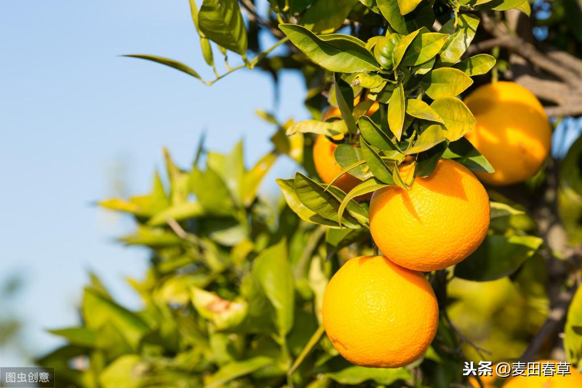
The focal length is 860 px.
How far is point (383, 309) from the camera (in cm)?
56.3
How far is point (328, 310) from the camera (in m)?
0.587
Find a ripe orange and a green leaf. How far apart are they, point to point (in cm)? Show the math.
Ripe orange: at (431, 218), depth ≈ 53.8 cm
Green leaf: at (332, 49), depth ≈ 55.1 cm
Offset in the image plane ≈ 12.4 cm
Depth offset = 55.1 − 53.8 = 1.3 cm
Distance = √(offset in the image plane² + depth offset²) = √(12.4² + 1.3²) = 12.5 cm
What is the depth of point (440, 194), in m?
0.538
